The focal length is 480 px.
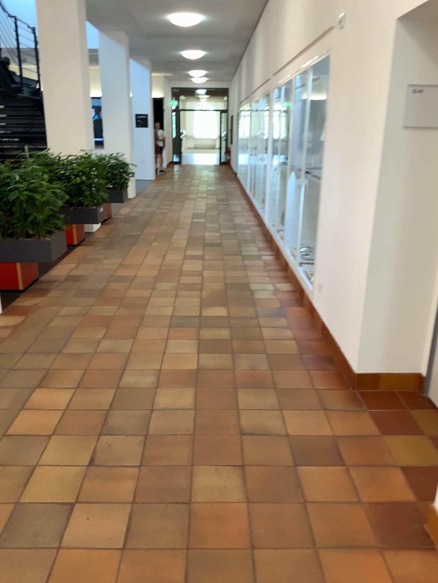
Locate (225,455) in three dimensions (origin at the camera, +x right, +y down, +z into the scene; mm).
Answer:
(39, 860, 2443)

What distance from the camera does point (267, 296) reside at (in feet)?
15.7

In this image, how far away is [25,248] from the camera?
4738mm

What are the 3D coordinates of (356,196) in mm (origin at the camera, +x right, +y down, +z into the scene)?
(848, -550, 2984)

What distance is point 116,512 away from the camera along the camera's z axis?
6.78 ft

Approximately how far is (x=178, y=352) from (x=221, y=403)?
2.39ft

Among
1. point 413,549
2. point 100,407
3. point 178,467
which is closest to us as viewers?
point 413,549

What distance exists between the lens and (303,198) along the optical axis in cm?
486

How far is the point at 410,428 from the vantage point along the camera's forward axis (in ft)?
8.73

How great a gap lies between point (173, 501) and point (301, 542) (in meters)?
0.57

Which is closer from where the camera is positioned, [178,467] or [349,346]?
[178,467]

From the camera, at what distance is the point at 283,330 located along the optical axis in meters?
3.97

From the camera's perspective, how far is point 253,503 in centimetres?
213

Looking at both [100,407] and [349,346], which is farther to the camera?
[349,346]

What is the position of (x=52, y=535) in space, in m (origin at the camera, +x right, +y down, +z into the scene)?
(-0.66, 1.00, 1.94)

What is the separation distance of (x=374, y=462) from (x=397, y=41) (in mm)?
2177

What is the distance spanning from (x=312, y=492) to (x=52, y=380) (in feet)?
5.82

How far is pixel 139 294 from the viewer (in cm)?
477

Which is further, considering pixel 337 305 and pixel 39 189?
pixel 39 189

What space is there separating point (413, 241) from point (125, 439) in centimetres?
194

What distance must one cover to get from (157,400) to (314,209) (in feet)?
8.10

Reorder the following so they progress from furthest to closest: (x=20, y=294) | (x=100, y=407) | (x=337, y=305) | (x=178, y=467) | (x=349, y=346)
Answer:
(x=20, y=294) > (x=337, y=305) > (x=349, y=346) > (x=100, y=407) > (x=178, y=467)

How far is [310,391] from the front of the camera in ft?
9.98
